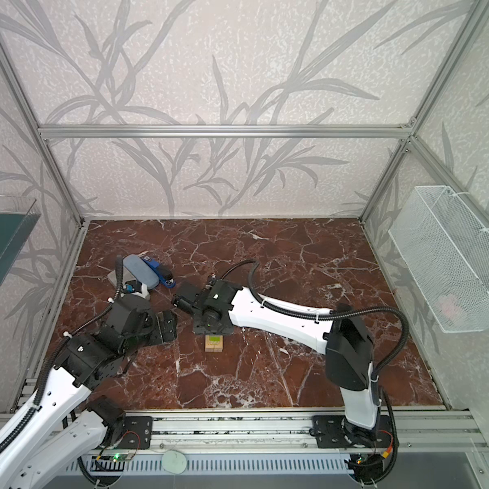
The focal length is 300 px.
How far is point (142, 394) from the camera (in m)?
0.816
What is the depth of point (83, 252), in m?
1.140
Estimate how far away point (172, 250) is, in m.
1.139
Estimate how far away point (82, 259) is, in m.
1.116
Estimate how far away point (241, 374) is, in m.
0.849
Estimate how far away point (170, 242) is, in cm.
116.1
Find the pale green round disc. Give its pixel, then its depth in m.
(174, 461), 0.693 m
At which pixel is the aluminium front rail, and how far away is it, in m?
(421, 431), 0.767 m
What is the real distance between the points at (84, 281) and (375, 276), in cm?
103.0
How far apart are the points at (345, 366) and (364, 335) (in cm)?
7.0
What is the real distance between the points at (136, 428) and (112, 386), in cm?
13.6
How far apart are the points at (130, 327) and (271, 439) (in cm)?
48.8
